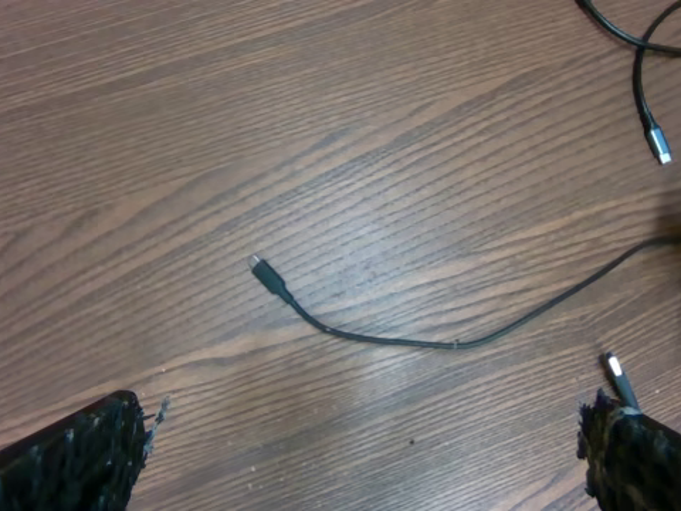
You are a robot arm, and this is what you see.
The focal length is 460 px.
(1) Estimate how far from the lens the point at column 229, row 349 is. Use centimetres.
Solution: That's 32 centimetres.
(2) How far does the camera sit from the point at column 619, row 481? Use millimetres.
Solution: Depth: 82 millimetres.
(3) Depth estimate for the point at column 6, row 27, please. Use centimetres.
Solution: Somewhere near 36 centimetres.
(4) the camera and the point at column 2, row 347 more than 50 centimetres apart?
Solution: no
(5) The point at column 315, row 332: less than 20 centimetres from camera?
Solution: no
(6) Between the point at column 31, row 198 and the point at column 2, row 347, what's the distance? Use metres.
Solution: Approximately 0.10 metres.
